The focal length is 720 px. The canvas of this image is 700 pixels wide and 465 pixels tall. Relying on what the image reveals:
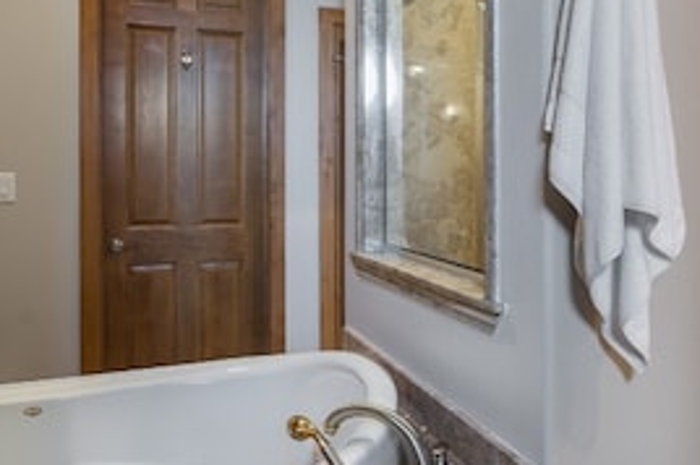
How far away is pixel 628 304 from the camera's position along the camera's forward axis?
3.65 ft

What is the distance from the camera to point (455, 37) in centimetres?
188

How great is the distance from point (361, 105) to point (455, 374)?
94cm

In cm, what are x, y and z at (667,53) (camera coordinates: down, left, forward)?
(-32, -57, 120)

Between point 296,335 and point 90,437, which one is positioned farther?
point 296,335

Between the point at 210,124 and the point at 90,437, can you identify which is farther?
the point at 210,124

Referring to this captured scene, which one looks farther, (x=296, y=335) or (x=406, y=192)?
(x=296, y=335)

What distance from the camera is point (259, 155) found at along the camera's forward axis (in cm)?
335

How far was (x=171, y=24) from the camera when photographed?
3.25m

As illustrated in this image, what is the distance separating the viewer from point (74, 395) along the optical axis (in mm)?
1926

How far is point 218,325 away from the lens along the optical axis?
3.39 meters

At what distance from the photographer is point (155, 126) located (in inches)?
128

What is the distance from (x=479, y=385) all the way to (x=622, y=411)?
0.31 meters

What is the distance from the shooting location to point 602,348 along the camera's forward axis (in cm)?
121

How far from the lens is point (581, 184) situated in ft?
3.61

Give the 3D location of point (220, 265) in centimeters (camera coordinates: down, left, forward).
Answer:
(14, 55, 337)

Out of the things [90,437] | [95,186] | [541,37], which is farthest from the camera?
[95,186]

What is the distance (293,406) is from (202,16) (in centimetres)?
197

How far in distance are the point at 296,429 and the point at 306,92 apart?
2228 millimetres

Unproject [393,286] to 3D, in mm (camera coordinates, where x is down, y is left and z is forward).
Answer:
(138, -129, 1915)

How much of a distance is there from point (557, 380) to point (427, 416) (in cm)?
53

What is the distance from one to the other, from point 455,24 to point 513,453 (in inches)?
44.2

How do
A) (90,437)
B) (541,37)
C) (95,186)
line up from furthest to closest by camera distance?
1. (95,186)
2. (90,437)
3. (541,37)
